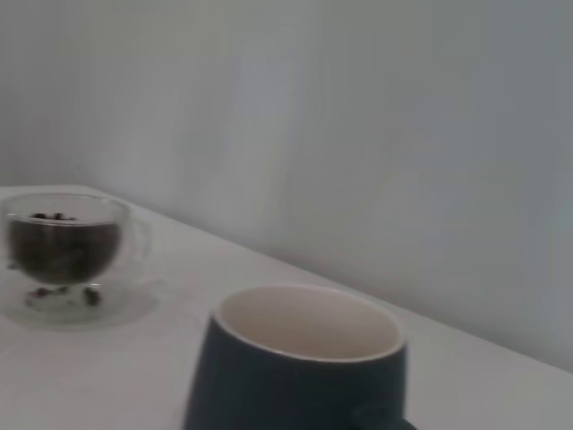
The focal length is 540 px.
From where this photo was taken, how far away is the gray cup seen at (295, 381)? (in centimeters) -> I'd estimate 22.8 cm.
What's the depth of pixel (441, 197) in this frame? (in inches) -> Around 18.5 in.
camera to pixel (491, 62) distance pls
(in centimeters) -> 42.6 cm, roughly.
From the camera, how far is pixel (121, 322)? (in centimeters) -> The camera is 39.6 cm from pixel (121, 322).
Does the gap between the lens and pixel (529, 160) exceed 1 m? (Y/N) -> N
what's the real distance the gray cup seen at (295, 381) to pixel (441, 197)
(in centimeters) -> I get 28.7 cm.
